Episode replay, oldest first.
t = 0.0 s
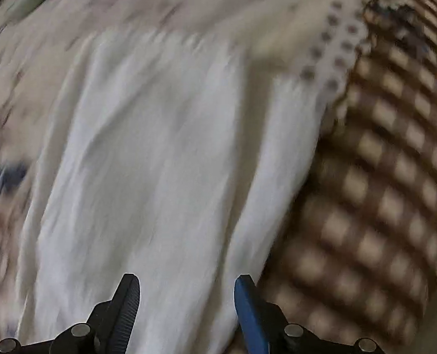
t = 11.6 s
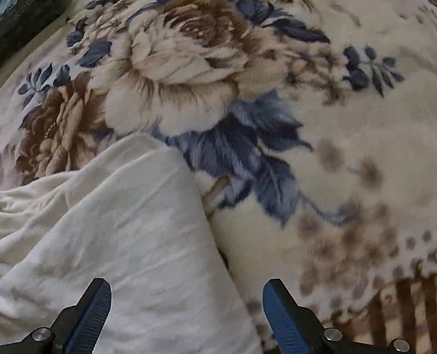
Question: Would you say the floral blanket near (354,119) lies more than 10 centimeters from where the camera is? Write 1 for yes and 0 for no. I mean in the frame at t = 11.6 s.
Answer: 1

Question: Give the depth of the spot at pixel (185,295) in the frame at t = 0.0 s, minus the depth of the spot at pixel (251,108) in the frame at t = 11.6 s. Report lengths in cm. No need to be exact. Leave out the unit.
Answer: -7

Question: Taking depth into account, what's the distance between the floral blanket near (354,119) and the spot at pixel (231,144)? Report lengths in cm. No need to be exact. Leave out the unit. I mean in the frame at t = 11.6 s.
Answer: 10

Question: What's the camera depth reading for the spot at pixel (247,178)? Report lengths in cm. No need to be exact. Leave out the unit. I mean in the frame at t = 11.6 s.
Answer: 19

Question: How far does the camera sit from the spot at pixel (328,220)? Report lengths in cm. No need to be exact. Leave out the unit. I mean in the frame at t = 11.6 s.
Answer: 17

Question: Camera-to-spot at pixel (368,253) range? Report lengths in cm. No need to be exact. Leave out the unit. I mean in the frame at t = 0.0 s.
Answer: 12

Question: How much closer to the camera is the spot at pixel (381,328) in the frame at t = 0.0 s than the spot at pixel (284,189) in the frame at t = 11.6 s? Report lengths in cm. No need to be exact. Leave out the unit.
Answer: 7

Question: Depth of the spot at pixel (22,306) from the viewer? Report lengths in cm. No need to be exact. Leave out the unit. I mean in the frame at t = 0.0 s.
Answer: 15

